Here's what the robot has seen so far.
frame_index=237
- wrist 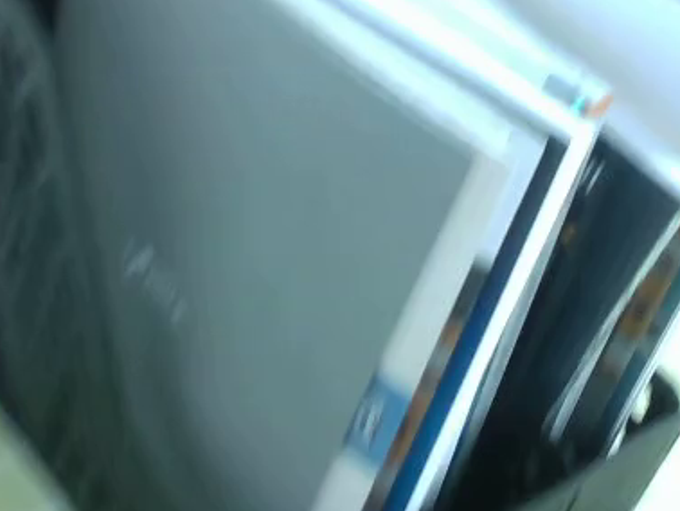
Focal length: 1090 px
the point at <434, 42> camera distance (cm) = 35.5
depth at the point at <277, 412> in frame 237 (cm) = 42.2
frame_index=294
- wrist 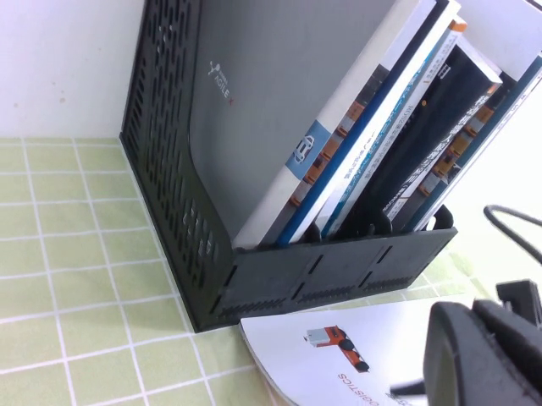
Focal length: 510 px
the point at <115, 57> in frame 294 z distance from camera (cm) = 53.5
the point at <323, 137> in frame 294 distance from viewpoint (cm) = 34.8
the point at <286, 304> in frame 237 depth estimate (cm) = 39.8
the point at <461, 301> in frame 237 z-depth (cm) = 35.6
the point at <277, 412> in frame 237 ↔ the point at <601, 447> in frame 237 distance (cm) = 18.2
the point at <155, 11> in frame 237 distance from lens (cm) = 41.4
